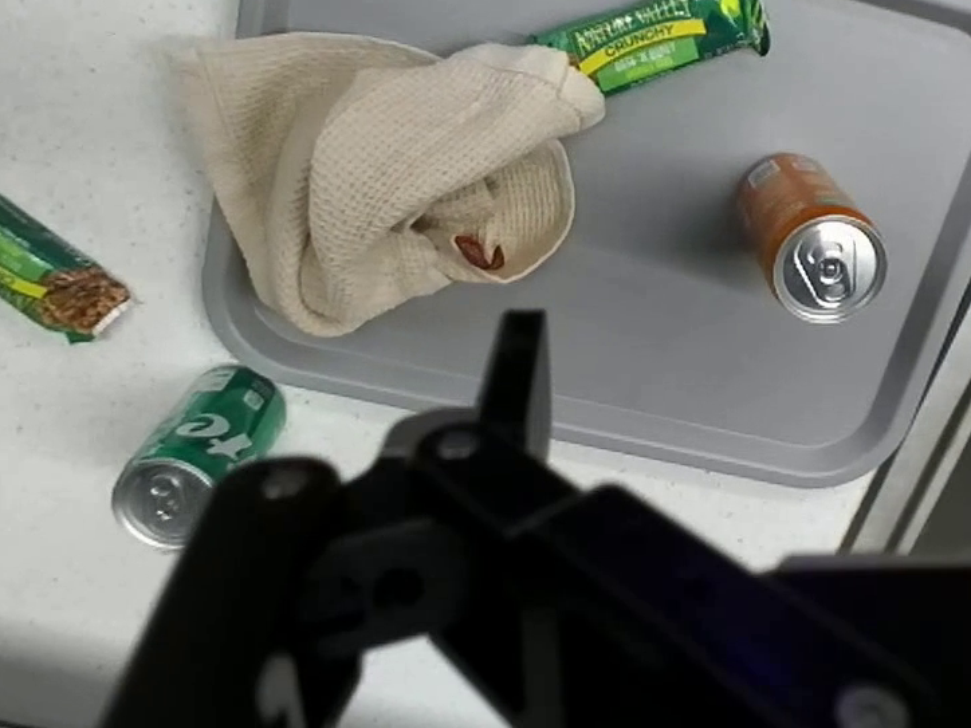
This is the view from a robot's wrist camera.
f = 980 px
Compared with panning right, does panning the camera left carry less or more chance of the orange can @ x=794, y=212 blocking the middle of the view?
less
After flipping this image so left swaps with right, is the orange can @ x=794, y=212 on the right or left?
left
